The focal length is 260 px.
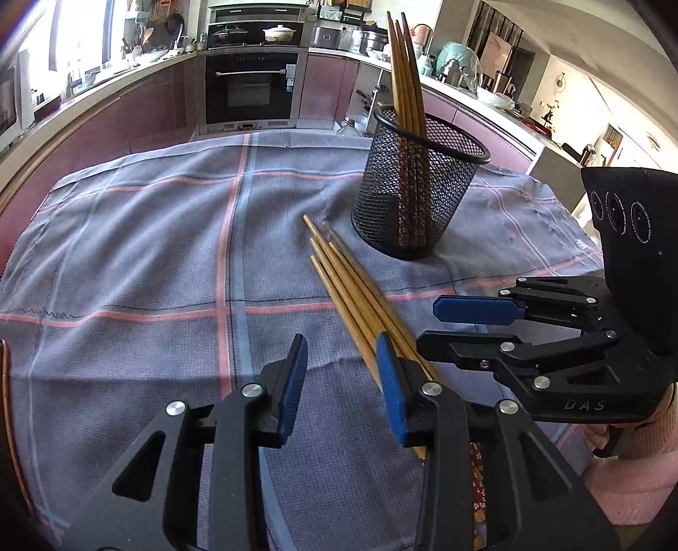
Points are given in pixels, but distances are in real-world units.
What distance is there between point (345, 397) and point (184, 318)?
0.339 ft

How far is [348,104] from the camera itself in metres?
1.882

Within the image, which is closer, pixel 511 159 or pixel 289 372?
pixel 289 372

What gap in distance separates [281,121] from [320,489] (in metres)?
2.474

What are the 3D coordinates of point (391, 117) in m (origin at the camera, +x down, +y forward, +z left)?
(-0.122, 0.176, -0.039)

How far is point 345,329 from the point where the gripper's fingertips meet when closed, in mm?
24

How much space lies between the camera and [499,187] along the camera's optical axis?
1.113ft

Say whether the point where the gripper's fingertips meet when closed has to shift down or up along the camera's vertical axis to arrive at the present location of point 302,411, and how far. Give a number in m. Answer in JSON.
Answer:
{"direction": "down", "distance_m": 0.035}

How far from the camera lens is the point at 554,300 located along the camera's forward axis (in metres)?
0.122

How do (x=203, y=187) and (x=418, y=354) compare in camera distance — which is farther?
(x=203, y=187)

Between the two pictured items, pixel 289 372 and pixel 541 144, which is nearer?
pixel 289 372

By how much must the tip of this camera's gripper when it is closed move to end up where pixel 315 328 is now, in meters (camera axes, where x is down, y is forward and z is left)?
(-0.003, 0.020, 0.015)

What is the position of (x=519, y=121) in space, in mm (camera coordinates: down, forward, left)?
(-710, 843, -827)

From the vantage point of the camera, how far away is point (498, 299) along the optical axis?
141 millimetres

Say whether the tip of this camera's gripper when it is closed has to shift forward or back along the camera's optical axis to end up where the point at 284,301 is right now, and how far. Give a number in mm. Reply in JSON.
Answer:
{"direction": "forward", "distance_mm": 27}

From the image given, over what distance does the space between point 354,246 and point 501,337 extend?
12.6 centimetres

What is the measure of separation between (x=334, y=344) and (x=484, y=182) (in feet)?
1.148

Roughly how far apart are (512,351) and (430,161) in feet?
0.381

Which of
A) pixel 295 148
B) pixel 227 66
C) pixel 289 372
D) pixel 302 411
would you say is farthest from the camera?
pixel 227 66

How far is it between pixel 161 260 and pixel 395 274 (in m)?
0.170

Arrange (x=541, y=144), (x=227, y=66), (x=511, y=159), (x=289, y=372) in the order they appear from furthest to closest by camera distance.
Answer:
1. (x=227, y=66)
2. (x=511, y=159)
3. (x=541, y=144)
4. (x=289, y=372)

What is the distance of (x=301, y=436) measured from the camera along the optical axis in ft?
0.361

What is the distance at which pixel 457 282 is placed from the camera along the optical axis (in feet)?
0.647

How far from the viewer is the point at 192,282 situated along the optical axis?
14.9cm

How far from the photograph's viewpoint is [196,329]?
0.433 feet

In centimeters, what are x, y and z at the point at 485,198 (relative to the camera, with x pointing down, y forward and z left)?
(-10.1, 30.4, -19.5)

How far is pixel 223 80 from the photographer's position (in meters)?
1.525
